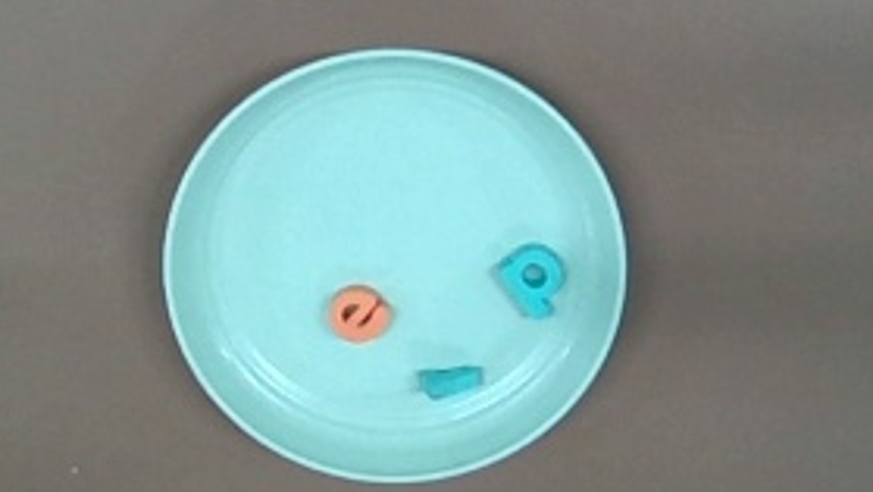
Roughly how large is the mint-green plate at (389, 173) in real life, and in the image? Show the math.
True size ~ 19.8 cm
Edge pixels: (164, 266), (624, 266)
Size in the image = 624 - 164 = 460 px
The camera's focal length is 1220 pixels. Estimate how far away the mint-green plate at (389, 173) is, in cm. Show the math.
Depth = focal length * true size / size in the image = 1220 * 19.8 / 460 = 52.5 cm
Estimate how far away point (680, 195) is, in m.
0.536
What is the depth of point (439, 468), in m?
0.552
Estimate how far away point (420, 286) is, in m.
0.545
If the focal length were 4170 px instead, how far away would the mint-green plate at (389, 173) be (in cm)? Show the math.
Depth = focal length * true size / size in the image = 4170 * 19.8 / 460 = 179.5 cm
